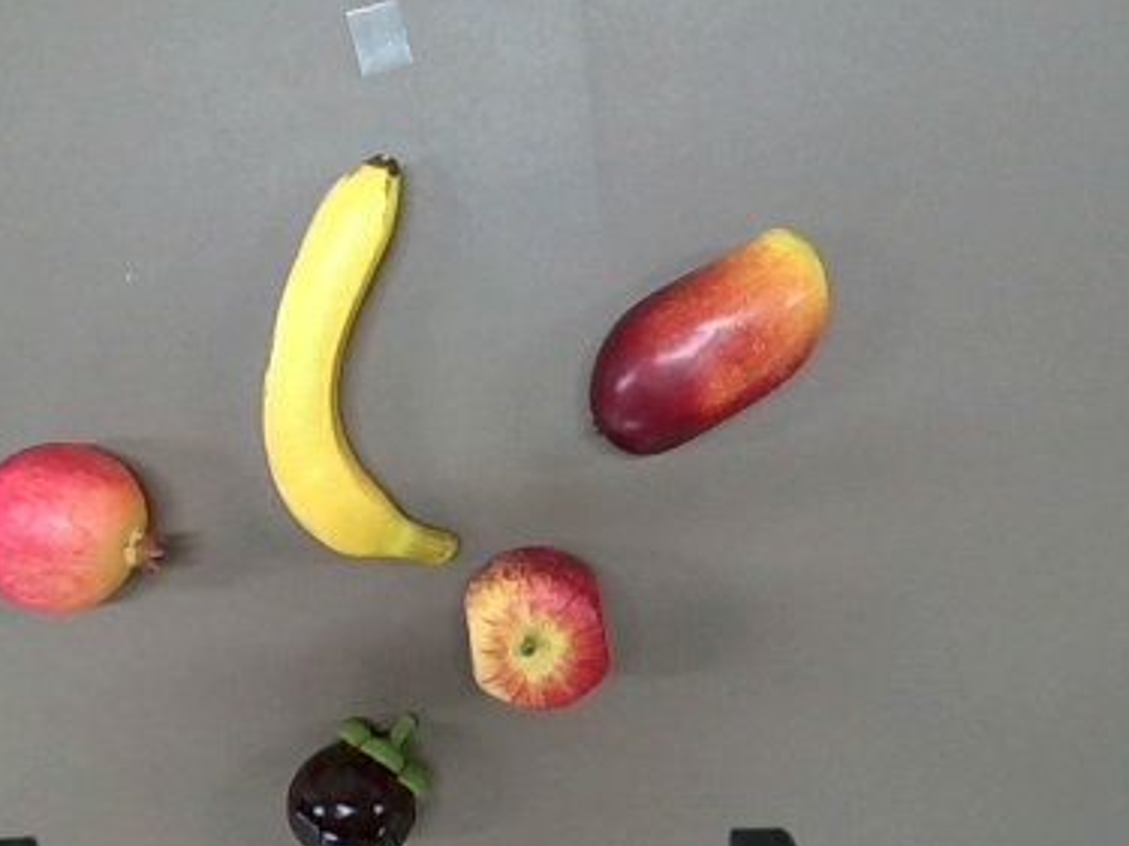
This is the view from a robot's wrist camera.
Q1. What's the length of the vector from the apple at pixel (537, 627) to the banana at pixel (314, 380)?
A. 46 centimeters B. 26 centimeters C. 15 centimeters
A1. C. 15 centimeters

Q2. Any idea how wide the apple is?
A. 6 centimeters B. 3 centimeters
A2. A. 6 centimeters

